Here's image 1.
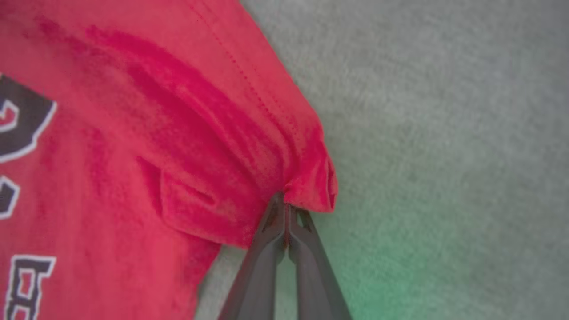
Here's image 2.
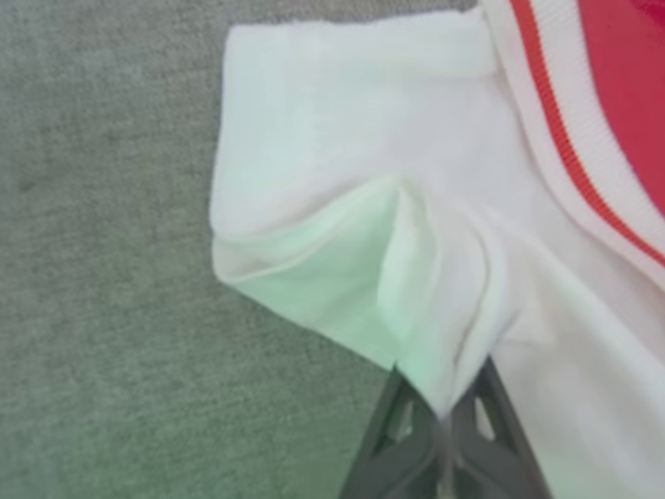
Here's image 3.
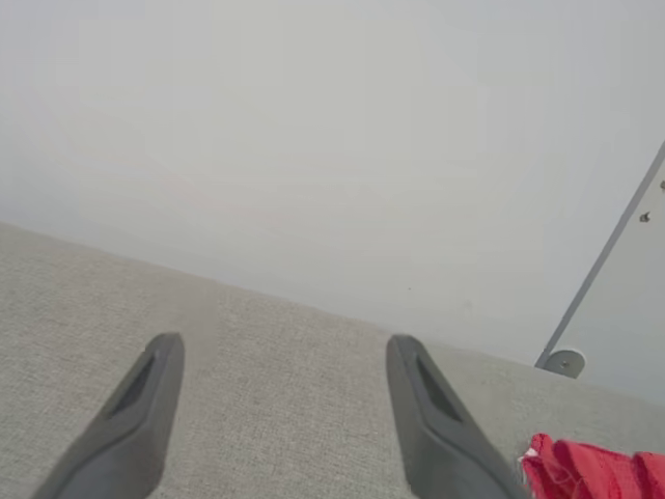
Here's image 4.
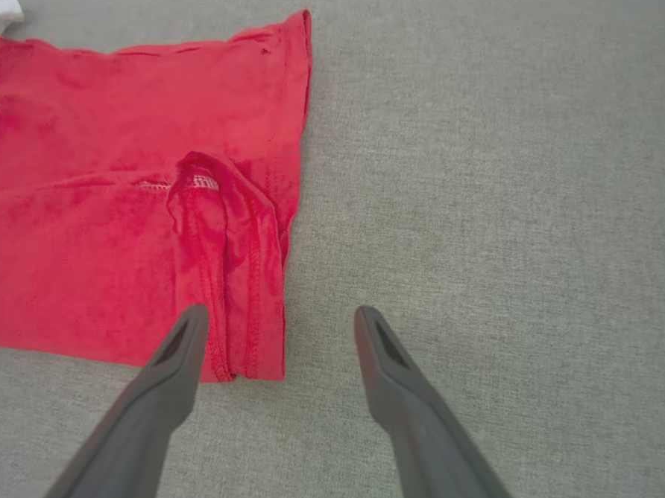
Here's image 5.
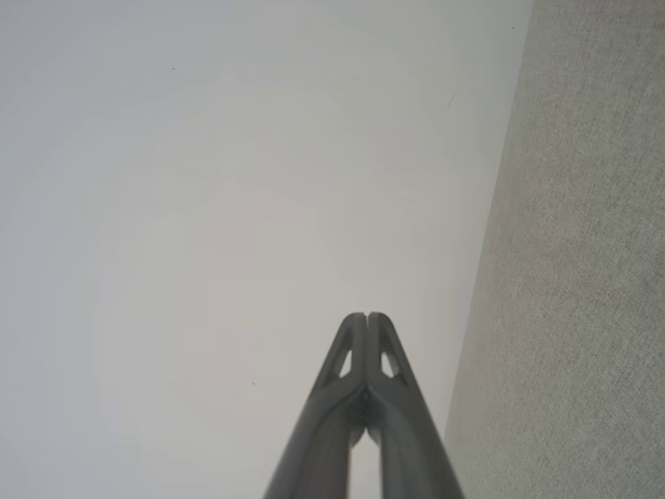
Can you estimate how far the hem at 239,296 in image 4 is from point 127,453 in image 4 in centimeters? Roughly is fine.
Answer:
11 centimetres
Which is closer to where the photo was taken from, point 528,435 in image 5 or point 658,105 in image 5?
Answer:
Point 658,105 in image 5
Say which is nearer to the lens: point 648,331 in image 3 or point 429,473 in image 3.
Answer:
Point 429,473 in image 3
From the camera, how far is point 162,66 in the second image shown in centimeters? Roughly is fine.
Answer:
14 centimetres
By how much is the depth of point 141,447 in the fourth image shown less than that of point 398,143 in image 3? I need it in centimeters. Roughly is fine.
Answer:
44 centimetres
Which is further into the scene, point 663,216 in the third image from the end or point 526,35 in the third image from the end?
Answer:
Point 663,216 in the third image from the end
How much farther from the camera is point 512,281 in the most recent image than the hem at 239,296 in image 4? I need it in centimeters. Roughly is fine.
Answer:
12 centimetres
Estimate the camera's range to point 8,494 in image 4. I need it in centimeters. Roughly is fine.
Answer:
16 centimetres
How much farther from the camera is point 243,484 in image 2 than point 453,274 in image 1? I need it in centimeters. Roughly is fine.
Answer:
3 centimetres
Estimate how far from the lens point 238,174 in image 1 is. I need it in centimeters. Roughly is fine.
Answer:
10 centimetres
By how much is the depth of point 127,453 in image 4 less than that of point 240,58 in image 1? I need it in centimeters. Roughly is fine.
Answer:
4 centimetres
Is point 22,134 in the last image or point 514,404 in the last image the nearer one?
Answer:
Point 514,404 in the last image
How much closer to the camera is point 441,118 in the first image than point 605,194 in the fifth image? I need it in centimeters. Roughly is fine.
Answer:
9 centimetres
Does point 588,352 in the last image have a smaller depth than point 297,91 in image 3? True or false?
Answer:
True
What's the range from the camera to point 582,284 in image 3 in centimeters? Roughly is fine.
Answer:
56 centimetres
